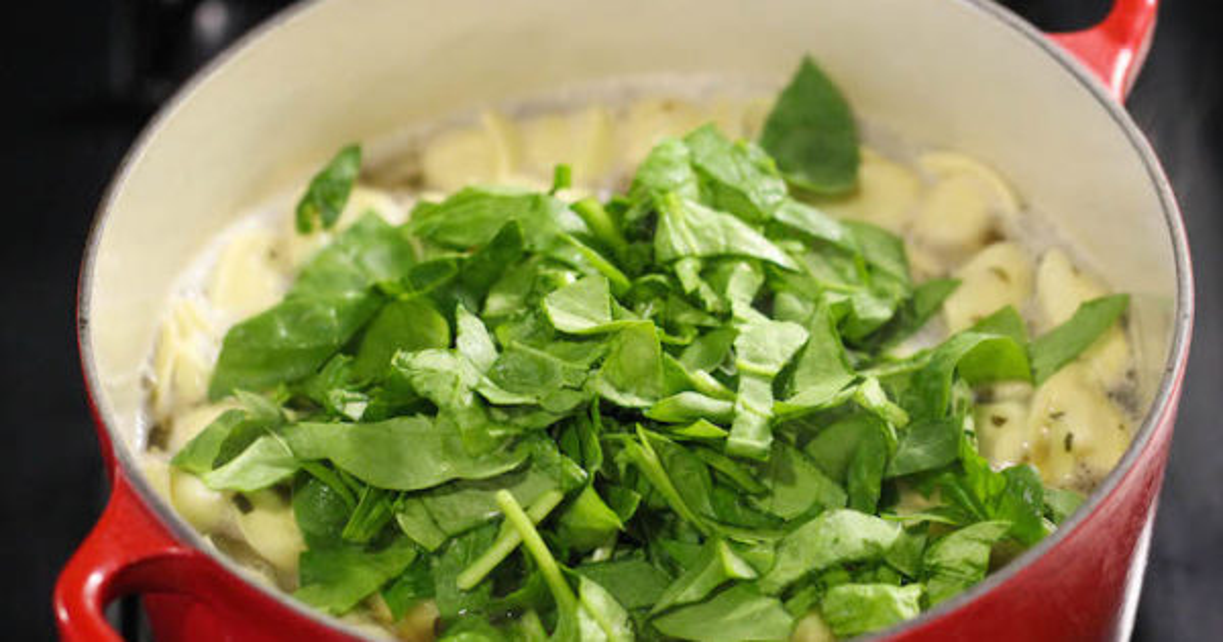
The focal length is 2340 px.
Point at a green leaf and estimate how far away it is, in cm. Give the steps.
Pixel: (400, 453)
Endpoints: (286, 439), (520, 463)
Apparent size = √((520 - 286)² + (463 - 439)²) = 235 px
True size ≈ 5.5 cm
Depth = focal length × true size / apparent size = 2340 × 5.5 / 235 = 54.8 cm
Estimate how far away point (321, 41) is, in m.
0.662
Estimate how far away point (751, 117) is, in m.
0.684
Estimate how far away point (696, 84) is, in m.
0.704
